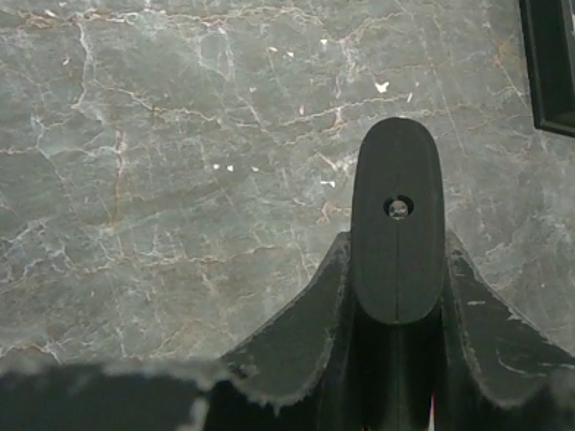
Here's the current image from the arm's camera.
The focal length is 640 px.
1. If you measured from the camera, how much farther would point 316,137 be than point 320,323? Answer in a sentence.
The distance from the camera to point 316,137 exceeds that to point 320,323 by 0.257 meters.
